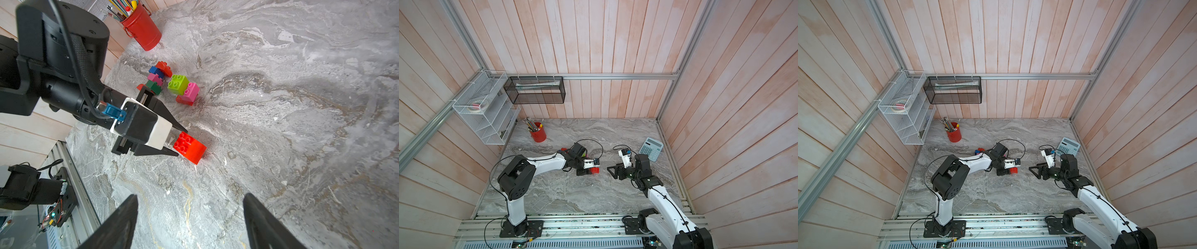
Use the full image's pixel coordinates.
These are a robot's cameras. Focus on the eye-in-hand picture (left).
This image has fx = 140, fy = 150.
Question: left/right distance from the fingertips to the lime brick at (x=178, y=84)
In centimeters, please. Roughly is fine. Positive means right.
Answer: -3

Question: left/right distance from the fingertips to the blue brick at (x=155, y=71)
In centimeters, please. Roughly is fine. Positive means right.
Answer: -11

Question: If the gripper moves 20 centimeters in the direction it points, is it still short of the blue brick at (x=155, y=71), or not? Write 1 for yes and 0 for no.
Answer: 1

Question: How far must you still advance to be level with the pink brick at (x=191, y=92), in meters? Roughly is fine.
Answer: 0.21

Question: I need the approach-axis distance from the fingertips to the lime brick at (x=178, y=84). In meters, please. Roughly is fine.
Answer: 0.21

